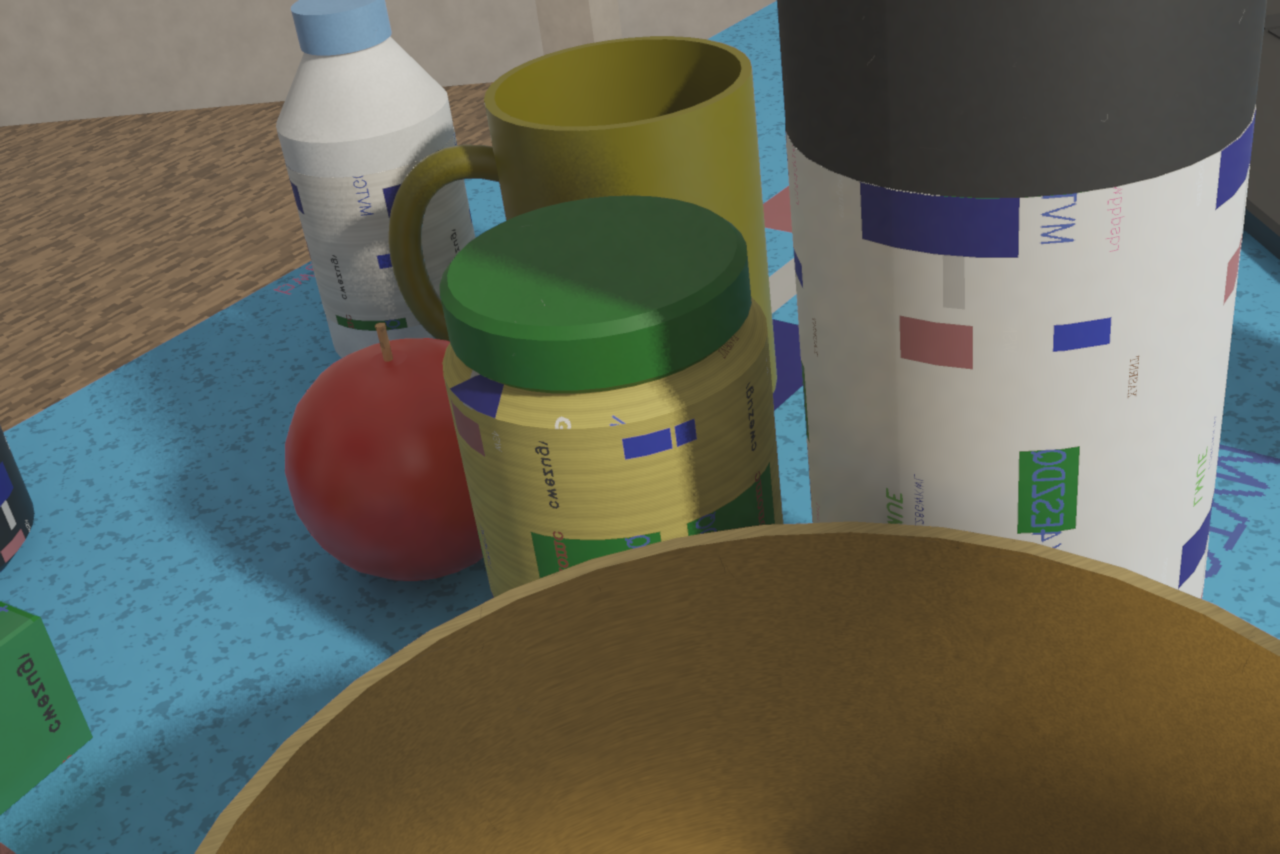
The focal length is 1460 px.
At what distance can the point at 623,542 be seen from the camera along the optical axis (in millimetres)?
295

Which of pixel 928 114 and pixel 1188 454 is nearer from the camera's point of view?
pixel 928 114

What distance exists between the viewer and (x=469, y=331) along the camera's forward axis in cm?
28.5

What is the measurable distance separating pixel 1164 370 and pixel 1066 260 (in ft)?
0.098

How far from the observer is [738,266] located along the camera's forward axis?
290mm

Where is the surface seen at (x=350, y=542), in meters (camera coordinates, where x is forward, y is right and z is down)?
(0.374, -0.074, 0.030)

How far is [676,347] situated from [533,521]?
49mm

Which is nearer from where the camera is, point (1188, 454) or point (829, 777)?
point (1188, 454)

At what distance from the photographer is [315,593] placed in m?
0.403

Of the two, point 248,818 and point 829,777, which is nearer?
point 248,818

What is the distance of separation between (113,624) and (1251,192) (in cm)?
40.5

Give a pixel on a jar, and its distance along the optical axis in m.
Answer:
[608,383], 0.279 m

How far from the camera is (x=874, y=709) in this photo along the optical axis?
260mm

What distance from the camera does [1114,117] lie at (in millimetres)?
207

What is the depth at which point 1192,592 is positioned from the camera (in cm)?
27.0

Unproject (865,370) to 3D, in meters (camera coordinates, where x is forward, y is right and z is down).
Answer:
(0.244, 0.038, -0.009)

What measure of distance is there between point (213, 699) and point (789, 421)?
18.7cm

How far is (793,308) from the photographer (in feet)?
1.675
